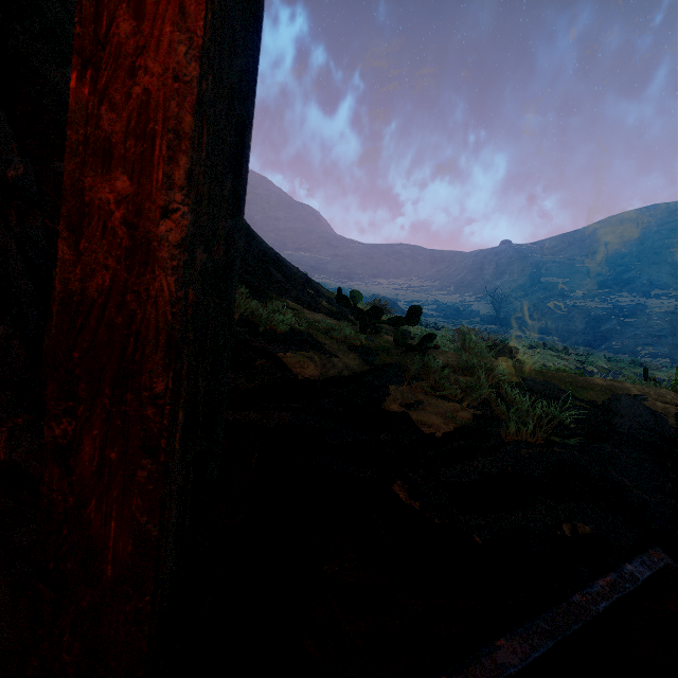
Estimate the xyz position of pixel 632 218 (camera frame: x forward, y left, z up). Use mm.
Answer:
(72500, -62871, 25715)

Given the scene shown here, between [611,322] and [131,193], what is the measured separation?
171ft

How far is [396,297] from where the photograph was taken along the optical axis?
233 feet

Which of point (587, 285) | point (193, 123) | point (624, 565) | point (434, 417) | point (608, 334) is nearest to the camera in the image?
point (193, 123)

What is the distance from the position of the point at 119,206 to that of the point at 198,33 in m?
0.30

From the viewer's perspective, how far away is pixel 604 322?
4112 centimetres

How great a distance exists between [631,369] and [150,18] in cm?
2230

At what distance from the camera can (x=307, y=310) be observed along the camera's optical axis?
458 cm

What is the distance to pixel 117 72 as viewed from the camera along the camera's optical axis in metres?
0.54

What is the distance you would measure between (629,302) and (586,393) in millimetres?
57043

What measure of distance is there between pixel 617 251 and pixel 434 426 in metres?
82.6

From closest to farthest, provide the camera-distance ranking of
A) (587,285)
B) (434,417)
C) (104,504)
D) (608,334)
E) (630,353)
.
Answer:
1. (104,504)
2. (434,417)
3. (630,353)
4. (608,334)
5. (587,285)

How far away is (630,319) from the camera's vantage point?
41.5 m

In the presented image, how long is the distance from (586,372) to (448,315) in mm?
45366

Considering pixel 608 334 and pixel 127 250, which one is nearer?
pixel 127 250

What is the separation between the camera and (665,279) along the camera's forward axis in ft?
173

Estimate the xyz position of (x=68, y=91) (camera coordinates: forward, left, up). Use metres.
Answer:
(2.79, 2.23, 2.04)

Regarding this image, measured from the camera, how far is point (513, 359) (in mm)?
6246

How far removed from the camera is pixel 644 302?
45312 mm

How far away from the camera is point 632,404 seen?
3.01 meters

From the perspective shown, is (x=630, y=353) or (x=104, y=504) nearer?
(x=104, y=504)

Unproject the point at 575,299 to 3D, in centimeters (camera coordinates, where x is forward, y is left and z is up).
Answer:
(5119, -3575, 600)

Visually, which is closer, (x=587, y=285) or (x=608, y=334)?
(x=608, y=334)
